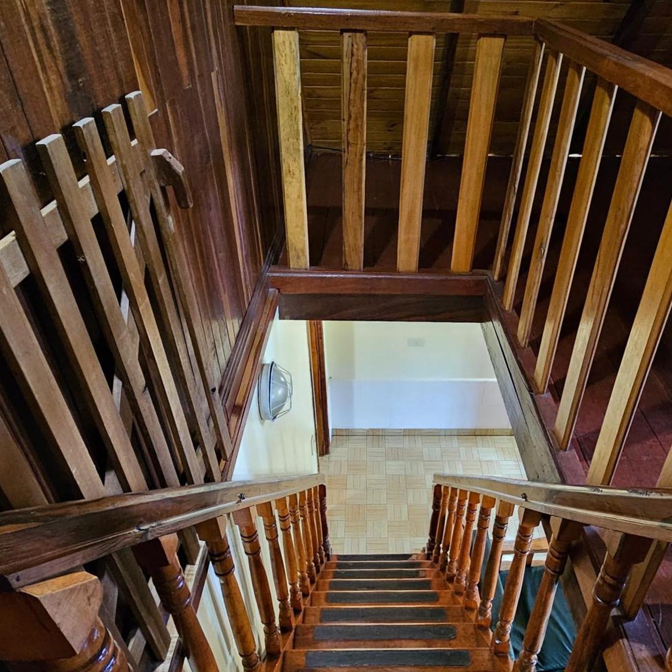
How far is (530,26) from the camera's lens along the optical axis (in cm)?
211

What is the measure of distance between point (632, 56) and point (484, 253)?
59.9 inches

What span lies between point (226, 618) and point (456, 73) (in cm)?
303

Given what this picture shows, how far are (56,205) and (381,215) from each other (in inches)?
96.1

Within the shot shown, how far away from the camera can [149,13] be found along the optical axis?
4.65 feet

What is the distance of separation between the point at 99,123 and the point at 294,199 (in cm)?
139

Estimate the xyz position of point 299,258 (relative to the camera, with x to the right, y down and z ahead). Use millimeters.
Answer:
(-155, -334, 2697)

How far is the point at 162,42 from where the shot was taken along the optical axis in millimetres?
1494

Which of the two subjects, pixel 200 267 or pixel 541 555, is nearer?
pixel 200 267

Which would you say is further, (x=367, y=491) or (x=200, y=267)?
(x=367, y=491)

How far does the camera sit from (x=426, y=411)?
19.0ft

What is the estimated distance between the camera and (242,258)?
7.62 feet

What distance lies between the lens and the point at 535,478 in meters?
1.90

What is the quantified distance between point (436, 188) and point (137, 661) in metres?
3.09

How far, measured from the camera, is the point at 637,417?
6.07ft

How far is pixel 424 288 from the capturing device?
2.68 m

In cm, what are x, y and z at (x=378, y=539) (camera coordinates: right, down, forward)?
(36, 171, 479)

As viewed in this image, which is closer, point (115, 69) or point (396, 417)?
point (115, 69)

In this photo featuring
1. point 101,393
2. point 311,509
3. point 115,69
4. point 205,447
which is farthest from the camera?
point 311,509

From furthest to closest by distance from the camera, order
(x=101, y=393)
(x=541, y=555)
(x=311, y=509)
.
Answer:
(x=541, y=555)
(x=311, y=509)
(x=101, y=393)

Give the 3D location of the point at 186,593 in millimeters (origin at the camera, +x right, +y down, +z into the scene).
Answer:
(-269, 467, 1048)

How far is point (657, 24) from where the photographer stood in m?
3.24

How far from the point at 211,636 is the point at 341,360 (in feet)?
12.7
